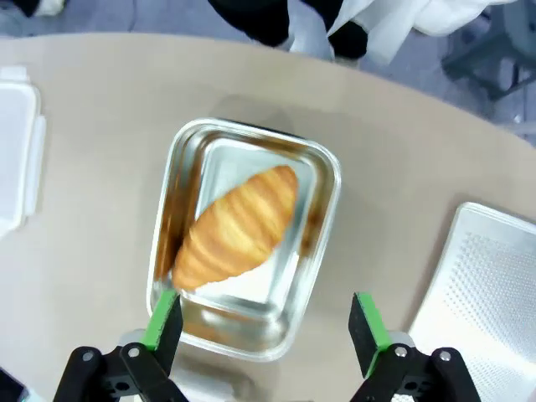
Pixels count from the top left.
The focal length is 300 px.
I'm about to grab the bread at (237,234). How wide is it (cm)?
Around 6.2 centimeters across.

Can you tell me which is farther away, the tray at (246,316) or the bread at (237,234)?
The tray is more distant.

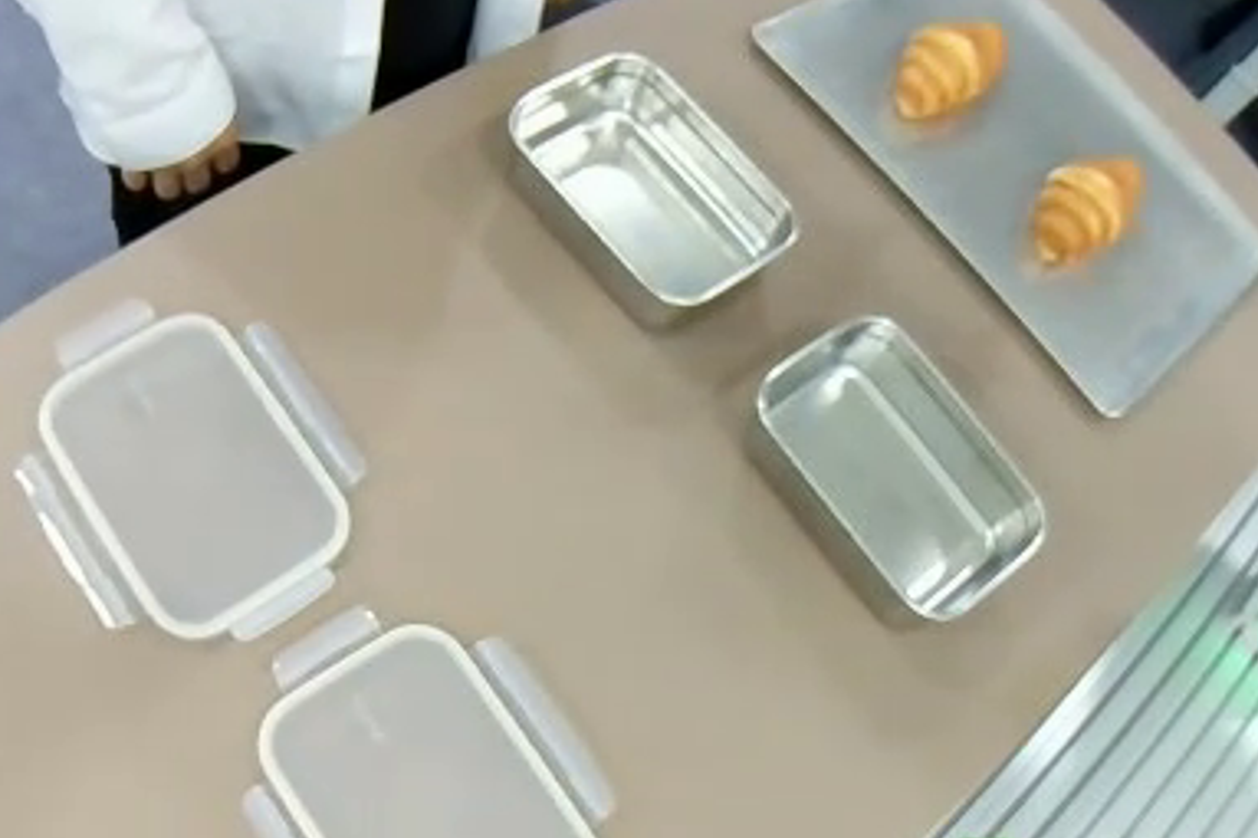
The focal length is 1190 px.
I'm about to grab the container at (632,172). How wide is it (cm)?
Around 18.7 centimeters across.

